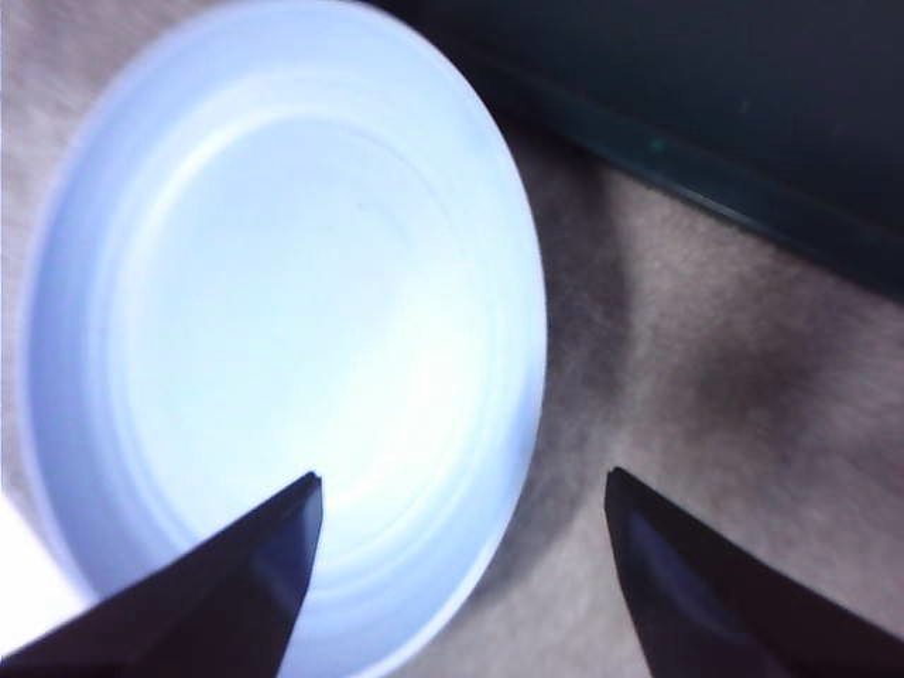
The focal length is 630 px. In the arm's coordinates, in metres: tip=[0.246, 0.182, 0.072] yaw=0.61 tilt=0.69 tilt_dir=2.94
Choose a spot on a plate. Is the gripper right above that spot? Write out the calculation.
Plate: at (287, 276)
Going straight down, the gripper lands at: (527, 477)
Gap right in the picture ≈ -0.087 m
Gap up in the picture ≈ 0.057 m
Picture right, in the arm's axes = (cos(yaw), sin(yaw)) = (cos(0.61), sin(0.61)) = (0.820, 0.573)
Picture up, in the arm's axes = (-sin(yaw), cos(yaw)) = (-0.573, 0.820)
Move = gap right · picture right + gap up · picture up = -0.087 · (0.820, 0.573) + 0.057 · (-0.573, 0.820) = (-0.104, -0.003) m
New position = tip + move = (0.246, 0.182) + (-0.104, -0.003) = (0.142, 0.179) m
Distance to move = √((-0.104)² + (-0.003)²) = 0.104 m
Lined up (within 0.02 m)? 0.104 ≥ 0.02, so no
